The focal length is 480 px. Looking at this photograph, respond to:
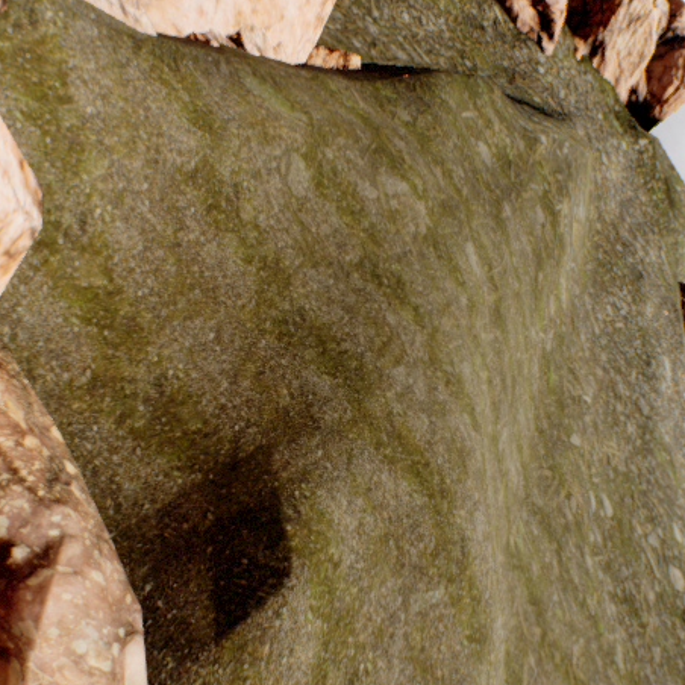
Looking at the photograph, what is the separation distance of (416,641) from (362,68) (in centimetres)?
2130

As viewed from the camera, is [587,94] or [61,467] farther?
[587,94]

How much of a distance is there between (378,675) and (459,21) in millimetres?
47878

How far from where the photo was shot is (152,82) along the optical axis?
10.4 meters

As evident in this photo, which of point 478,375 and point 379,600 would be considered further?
point 478,375

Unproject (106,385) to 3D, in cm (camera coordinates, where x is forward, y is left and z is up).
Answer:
(776, 383, -73)

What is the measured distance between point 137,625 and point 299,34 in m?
19.2

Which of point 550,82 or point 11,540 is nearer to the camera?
point 11,540

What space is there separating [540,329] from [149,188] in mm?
18701

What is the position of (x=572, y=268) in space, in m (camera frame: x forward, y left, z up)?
(30.00, -13.74, 4.23)

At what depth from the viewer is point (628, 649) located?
18087mm

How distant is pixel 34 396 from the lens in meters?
7.01

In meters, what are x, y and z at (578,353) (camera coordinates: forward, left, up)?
(27.49, -13.15, -0.78)

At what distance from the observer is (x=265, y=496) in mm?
7671

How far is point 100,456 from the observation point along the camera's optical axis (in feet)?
23.7

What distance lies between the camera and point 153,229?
9439 mm

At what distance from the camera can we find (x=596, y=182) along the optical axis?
143ft

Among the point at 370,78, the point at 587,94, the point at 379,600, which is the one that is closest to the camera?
the point at 379,600

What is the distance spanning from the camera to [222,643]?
20.0ft

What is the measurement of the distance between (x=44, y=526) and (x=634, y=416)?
31.8 metres

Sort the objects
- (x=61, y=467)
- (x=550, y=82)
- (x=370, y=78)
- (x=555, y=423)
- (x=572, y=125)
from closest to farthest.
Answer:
(x=61, y=467) → (x=370, y=78) → (x=555, y=423) → (x=572, y=125) → (x=550, y=82)

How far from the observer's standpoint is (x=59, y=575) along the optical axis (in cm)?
520

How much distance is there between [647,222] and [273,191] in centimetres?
5394
